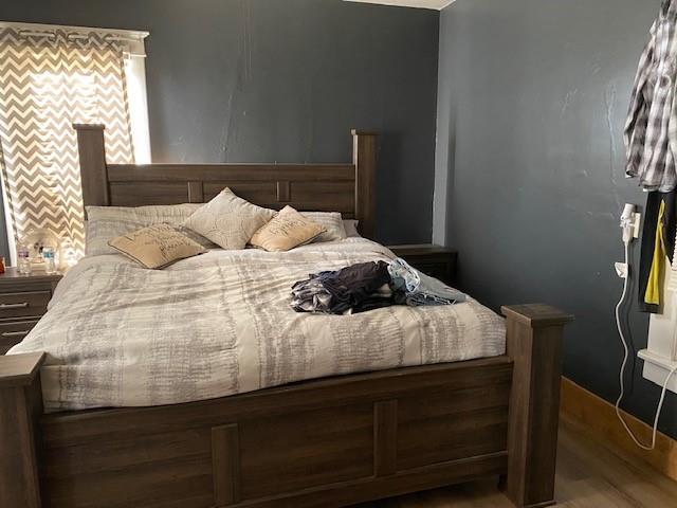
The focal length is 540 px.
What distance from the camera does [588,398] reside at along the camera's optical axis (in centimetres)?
274

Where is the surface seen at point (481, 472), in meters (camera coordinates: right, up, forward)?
(0.57, -0.86, 2.11)

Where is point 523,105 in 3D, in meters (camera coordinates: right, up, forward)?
(1.11, 0.89, 3.21)

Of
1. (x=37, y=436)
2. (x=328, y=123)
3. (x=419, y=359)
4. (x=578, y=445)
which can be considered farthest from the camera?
(x=328, y=123)

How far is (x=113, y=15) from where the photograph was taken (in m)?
3.58

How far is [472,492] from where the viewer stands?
2.20m

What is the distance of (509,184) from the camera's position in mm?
3396

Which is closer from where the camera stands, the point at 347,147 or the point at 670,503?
the point at 670,503

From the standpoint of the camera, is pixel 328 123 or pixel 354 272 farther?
pixel 328 123

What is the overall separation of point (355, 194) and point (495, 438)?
229 centimetres

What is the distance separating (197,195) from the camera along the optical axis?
3721 mm

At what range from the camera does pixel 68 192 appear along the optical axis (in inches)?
143

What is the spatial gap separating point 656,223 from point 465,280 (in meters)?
1.84

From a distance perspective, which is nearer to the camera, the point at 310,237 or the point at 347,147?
the point at 310,237

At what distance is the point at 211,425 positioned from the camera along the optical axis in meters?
1.76

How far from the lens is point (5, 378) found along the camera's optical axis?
4.85ft

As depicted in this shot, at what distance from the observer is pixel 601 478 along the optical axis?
2.29 meters

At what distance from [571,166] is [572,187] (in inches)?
4.4

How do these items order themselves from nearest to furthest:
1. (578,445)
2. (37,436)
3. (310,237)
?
(37,436) < (578,445) < (310,237)

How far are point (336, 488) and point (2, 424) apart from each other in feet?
3.62

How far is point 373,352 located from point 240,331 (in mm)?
481

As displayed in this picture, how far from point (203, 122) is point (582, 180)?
2530 millimetres

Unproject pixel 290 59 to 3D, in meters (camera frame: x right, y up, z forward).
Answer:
(-0.35, 1.43, 3.94)
